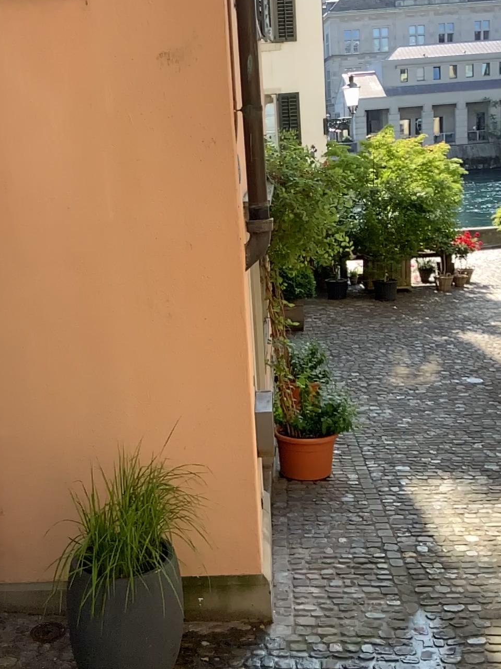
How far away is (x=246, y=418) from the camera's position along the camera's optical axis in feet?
14.6

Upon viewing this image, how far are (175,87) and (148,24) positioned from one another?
325mm

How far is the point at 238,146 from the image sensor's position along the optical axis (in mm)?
4113

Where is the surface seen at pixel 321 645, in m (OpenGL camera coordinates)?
(0.36, -1.61, -4.39)

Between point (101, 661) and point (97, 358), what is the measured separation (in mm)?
1476

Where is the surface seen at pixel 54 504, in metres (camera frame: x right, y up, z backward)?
(-1.08, -0.93, -4.60)

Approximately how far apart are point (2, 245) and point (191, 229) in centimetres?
100

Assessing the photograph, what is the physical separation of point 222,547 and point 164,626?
0.81 meters

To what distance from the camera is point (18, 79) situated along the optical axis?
4113mm

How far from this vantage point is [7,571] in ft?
15.4

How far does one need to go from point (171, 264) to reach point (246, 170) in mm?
624

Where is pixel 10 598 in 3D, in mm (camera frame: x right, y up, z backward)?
(-1334, -1465, -4680)

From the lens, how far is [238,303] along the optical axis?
167 inches

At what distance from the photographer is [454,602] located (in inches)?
186

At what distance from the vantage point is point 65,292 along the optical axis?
434 cm

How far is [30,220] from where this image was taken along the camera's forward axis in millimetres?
4267

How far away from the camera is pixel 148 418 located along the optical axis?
14.6 ft
